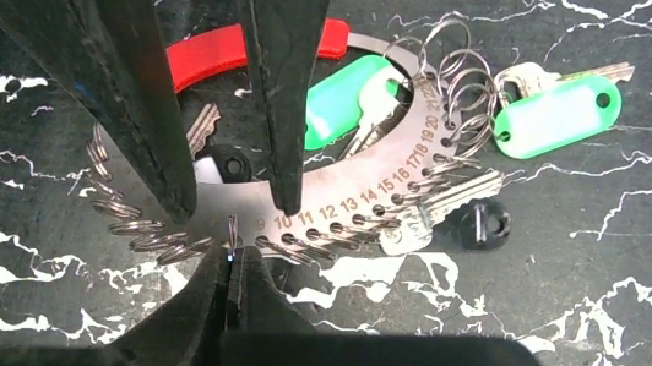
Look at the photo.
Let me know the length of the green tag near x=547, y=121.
around 4.8 centimeters
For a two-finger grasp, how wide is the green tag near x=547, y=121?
I'd say 2.2 centimeters.
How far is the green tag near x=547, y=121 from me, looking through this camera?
Maybe 19.7 centimeters.
